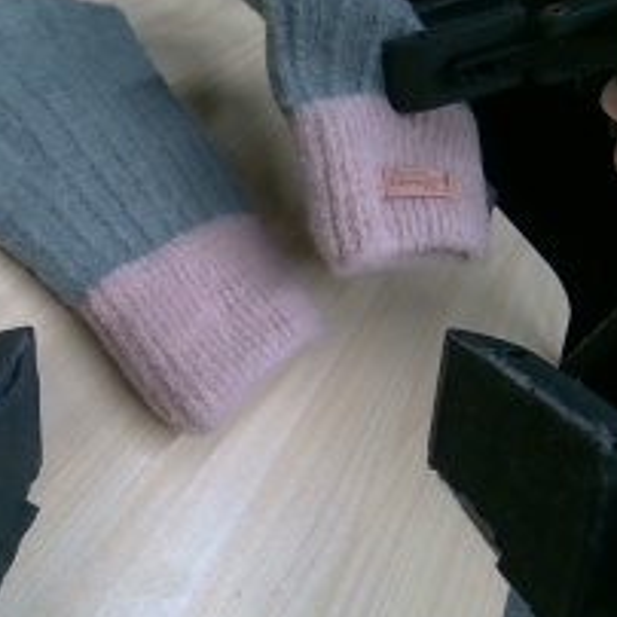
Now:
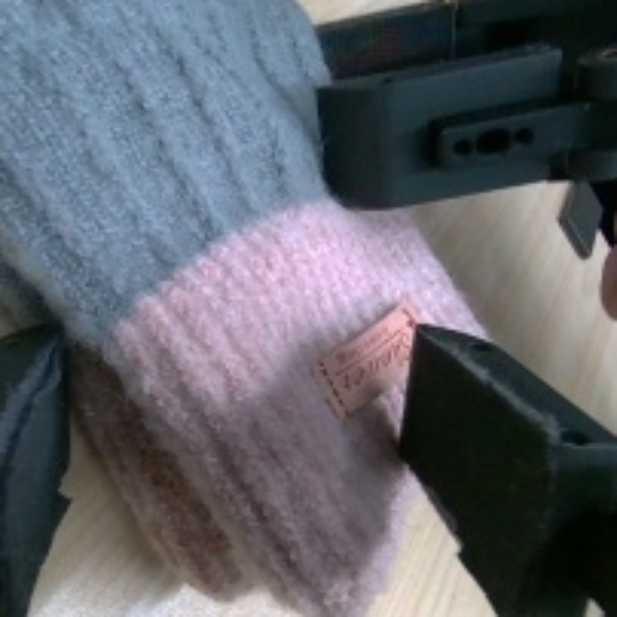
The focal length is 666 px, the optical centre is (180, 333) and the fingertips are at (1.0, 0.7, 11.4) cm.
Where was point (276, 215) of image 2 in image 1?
[200, 218]
